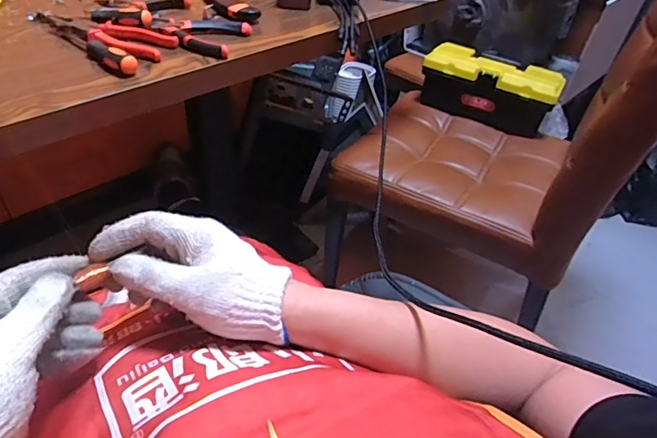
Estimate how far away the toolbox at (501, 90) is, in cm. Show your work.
Opposite edges: (422, 72), (562, 111)
True size ≈ 34.4 cm
Size in pixels = √((562 − 422)² + (111 − 72)²) = 145 px
Focal length ≈ 480 px
Depth = focal length × true size ÷ size in pixels = 480 × 34.4 ÷ 145 = 113.9 cm
